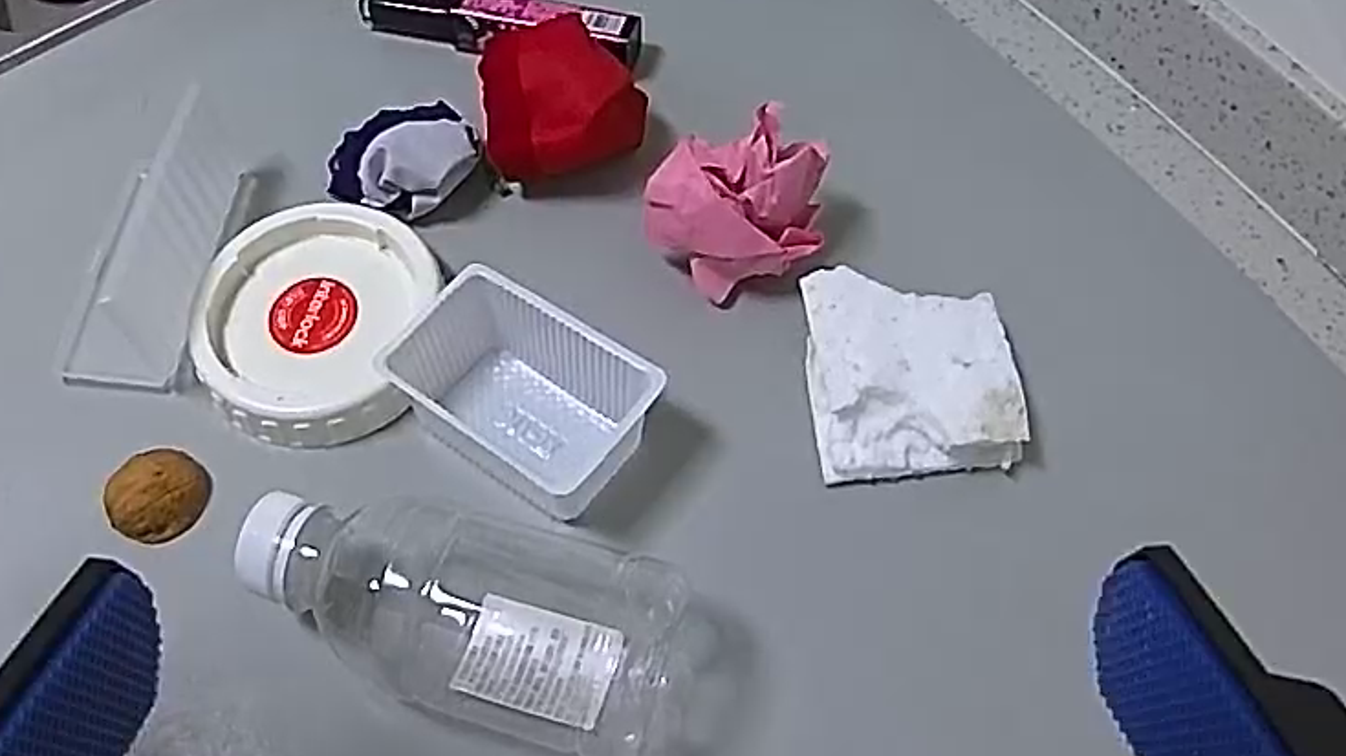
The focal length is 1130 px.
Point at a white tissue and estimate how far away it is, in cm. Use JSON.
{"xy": [909, 376], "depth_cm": 36.0}
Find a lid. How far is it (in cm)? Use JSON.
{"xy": [308, 293], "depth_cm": 40.3}
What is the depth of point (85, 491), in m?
0.361
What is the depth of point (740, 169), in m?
0.379
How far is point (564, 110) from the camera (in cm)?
41.1
